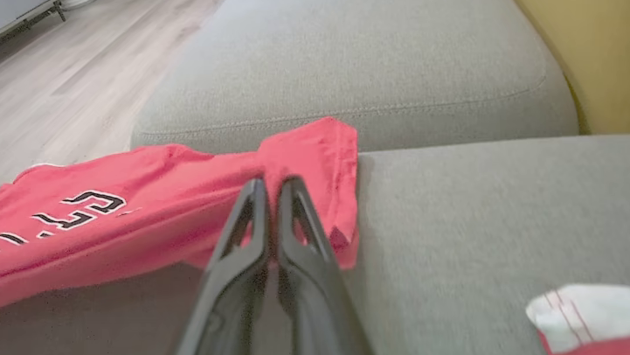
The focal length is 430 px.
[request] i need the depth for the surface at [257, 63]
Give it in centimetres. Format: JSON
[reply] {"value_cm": 56.7}
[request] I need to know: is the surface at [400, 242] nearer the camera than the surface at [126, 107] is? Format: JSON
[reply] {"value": true}
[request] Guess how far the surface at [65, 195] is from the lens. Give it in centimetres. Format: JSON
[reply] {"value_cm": 36.7}
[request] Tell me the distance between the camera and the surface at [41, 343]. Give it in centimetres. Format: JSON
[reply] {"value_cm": 24.7}
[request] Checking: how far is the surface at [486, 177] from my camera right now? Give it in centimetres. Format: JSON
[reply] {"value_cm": 31.4}
